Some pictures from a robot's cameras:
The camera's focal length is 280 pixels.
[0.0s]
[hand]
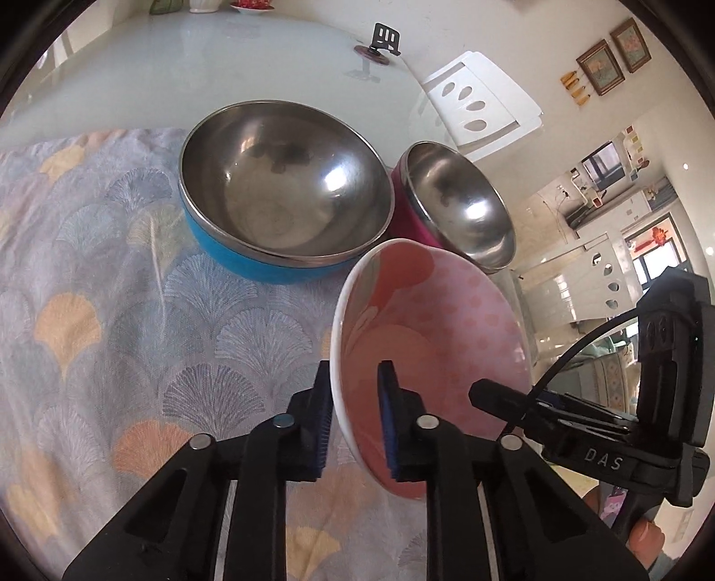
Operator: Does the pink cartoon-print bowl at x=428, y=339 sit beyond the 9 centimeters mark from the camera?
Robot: yes
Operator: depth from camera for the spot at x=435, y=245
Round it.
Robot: 17 centimeters
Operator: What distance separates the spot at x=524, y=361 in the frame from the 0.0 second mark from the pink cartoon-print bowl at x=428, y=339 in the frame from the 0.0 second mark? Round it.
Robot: 7 centimeters
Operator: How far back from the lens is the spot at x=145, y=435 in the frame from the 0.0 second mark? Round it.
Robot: 10 centimeters
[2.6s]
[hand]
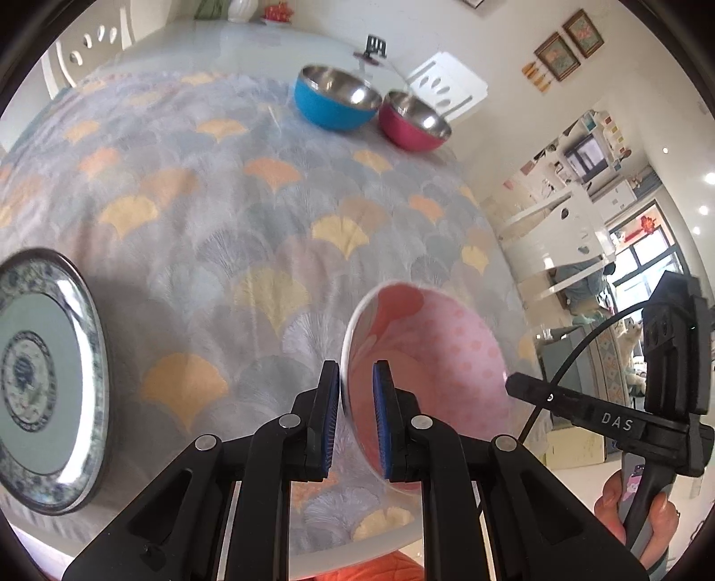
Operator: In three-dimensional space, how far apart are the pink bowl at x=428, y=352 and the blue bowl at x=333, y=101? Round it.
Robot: 28 centimeters
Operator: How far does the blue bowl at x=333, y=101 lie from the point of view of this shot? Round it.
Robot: 26 centimeters
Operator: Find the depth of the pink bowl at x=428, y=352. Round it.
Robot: 19 centimeters
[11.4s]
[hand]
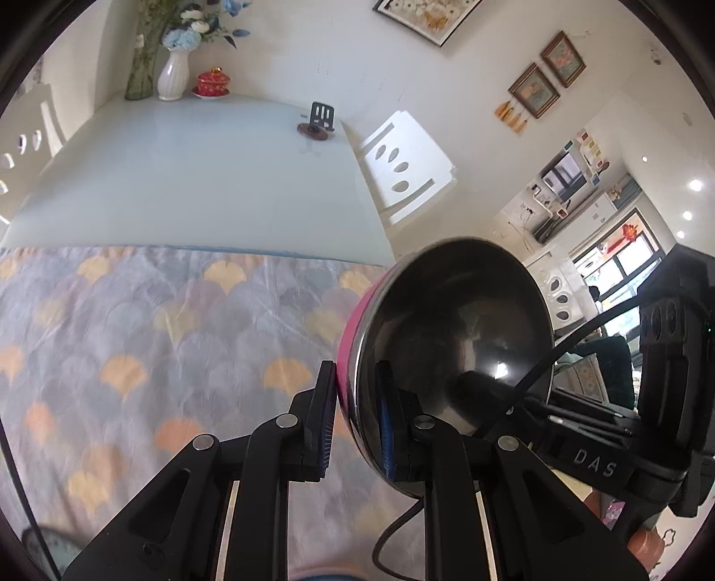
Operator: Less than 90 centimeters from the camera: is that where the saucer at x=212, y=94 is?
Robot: yes
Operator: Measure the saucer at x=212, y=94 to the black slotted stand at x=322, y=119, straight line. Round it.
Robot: 33 centimeters
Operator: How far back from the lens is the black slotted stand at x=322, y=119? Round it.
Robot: 62 centimeters
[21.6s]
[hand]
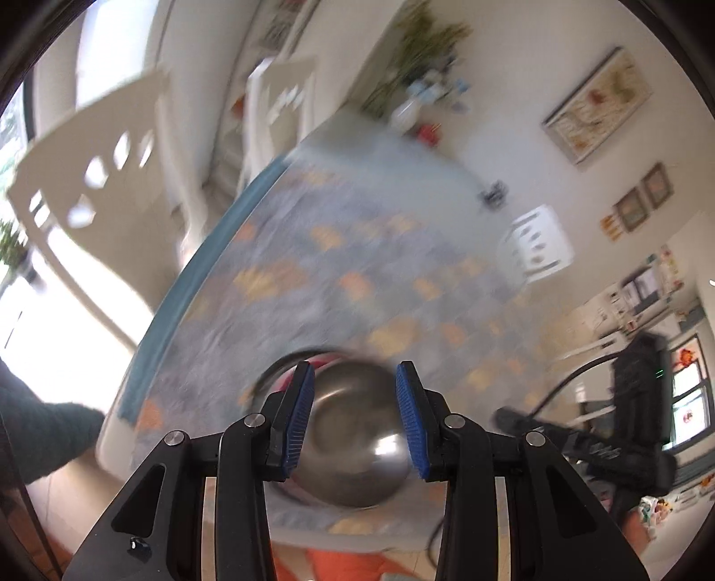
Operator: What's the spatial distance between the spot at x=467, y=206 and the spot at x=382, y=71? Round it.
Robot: 58 centimeters
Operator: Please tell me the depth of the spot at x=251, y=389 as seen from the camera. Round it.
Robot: 27 centimeters
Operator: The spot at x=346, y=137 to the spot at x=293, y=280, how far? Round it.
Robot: 53 centimeters
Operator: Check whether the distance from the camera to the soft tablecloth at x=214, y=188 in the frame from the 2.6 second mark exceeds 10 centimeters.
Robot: yes
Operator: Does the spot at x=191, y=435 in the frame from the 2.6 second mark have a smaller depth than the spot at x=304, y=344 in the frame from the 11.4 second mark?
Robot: yes
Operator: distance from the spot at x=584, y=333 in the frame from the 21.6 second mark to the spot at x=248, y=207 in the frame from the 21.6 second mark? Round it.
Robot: 392 centimeters
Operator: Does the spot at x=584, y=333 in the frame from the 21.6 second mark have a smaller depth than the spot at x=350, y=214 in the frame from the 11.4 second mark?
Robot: no
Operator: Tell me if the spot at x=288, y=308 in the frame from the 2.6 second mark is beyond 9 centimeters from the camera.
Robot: yes
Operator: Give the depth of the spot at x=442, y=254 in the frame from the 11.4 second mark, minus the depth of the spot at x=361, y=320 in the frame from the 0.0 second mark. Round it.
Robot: -2 centimeters
